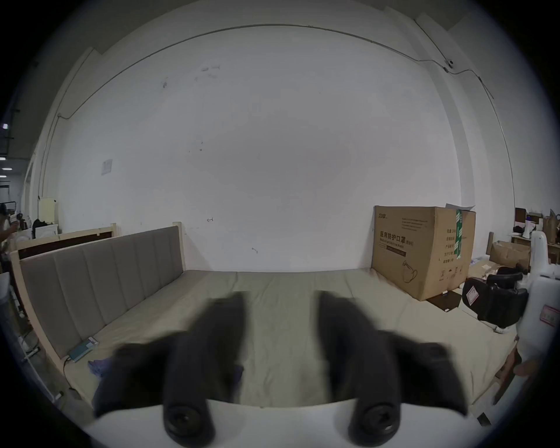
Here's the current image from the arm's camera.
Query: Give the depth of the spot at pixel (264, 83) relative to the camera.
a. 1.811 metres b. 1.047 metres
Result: b
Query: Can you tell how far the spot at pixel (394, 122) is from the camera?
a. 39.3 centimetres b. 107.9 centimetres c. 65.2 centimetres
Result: b
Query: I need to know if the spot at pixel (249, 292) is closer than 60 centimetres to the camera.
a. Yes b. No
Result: b
